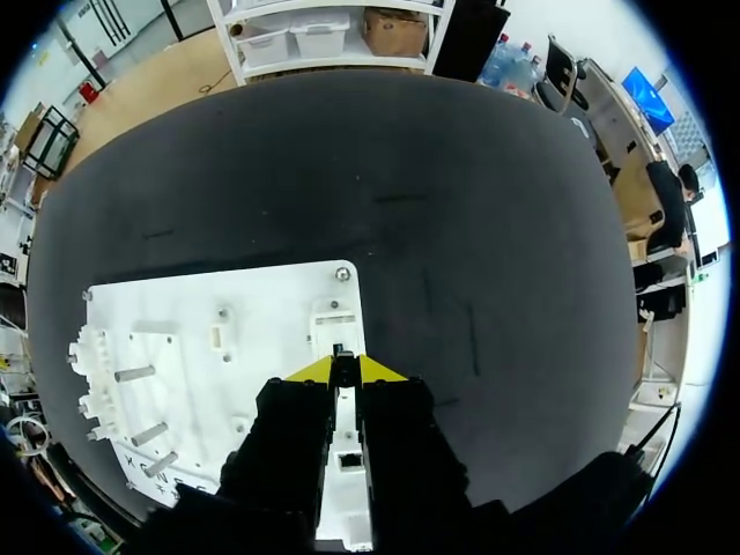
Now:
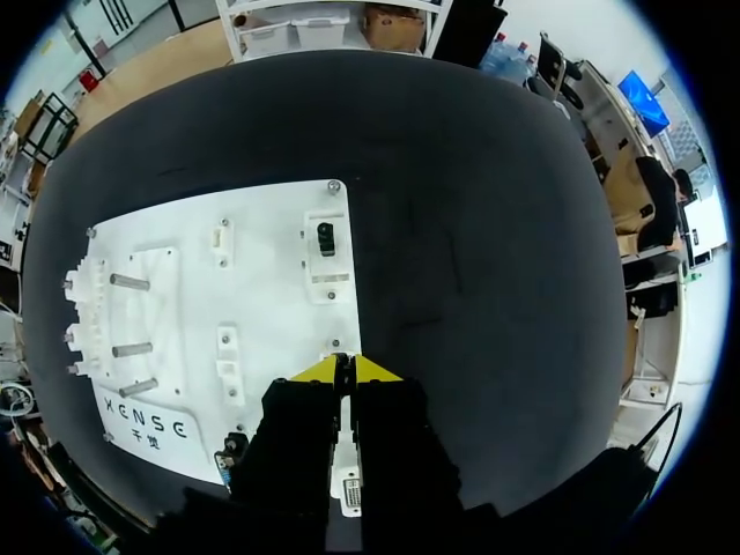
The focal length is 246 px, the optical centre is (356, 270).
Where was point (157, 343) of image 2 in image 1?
[172, 425]
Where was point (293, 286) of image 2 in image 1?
hidden
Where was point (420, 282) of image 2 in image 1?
[437, 370]
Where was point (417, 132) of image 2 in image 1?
[436, 185]
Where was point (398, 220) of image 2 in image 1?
[416, 304]
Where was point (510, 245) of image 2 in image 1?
[532, 313]
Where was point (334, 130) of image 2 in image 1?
[340, 188]
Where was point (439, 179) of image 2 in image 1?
[462, 247]
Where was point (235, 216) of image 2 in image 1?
[234, 305]
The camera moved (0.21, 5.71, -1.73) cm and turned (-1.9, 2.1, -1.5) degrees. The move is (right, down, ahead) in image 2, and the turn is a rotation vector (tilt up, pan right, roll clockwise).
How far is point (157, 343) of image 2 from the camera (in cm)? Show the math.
Match in image 1: (172, 425)
Lens distortion: too large to triangulate
Depth ≈ 13.8 cm
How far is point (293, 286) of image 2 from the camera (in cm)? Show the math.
Match in image 1: hidden, so can't triangulate
Depth ≈ 16.1 cm
